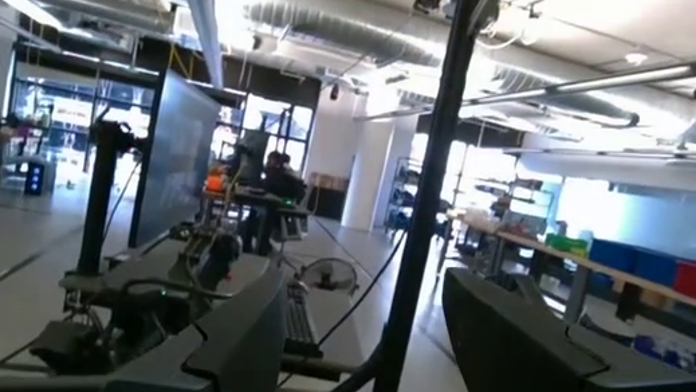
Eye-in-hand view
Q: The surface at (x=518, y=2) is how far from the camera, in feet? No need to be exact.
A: 13 ft
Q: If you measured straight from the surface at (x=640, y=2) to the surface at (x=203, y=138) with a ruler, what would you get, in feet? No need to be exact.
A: 12 ft
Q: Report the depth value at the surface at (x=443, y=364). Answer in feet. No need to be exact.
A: 11 ft
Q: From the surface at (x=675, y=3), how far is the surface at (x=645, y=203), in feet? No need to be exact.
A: 8 ft
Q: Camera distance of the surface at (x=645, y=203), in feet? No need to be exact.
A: 17 ft
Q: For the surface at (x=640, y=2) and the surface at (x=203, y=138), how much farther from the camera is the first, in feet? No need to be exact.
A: 7 ft
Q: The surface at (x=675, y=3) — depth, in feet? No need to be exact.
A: 11 ft
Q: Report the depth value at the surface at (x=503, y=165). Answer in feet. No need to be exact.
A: 19 ft
